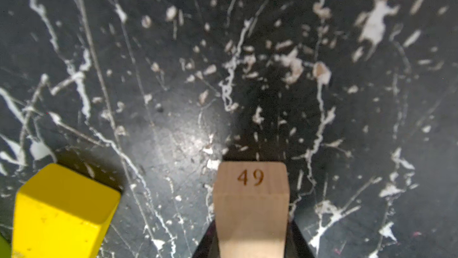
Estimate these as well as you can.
Compute the distance between the fingertips and the tan block at column 252, row 198.
=> 35 mm
how far left-right is the yellow block at column 60, row 229 relative to the hand
=> 74 mm to the left
What up/down adjustment of the end effector, in its own frame, centers it on the yellow block at column 60, row 229?
=> 13 mm up
